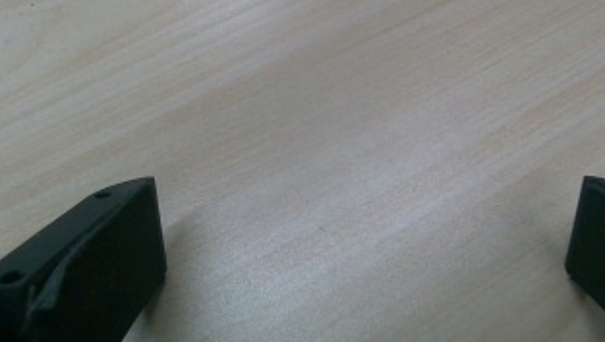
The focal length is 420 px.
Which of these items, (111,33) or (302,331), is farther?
(111,33)

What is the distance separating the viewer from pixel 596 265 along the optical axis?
7.9 cm

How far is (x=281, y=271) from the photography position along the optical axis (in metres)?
0.107

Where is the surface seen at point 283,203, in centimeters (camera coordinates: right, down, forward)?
(-0.5, 0.9, 11.4)

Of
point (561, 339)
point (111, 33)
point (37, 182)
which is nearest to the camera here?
point (561, 339)

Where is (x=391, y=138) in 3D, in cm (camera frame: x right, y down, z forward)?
(2.6, -0.9, 12.0)

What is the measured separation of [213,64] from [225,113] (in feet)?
0.061

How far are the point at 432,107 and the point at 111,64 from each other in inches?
3.99

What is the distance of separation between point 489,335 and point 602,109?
0.250 ft

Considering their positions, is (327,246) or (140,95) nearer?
(327,246)

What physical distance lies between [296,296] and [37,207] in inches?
2.95

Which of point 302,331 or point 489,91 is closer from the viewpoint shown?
point 302,331

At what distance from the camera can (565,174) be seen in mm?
112

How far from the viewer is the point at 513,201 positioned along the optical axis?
11.0 centimetres

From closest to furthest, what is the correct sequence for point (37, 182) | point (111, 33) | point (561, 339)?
point (561, 339) → point (37, 182) → point (111, 33)

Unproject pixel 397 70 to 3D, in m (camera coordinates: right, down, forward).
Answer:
(0.029, -0.031, 0.129)

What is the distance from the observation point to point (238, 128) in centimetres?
12.4

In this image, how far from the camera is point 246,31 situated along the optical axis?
138mm

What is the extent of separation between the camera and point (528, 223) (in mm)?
108

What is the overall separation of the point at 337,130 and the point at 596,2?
10.1 cm

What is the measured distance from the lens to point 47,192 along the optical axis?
0.391 ft

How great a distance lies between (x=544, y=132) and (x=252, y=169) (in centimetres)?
8.5

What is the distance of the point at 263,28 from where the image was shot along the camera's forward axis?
0.453ft
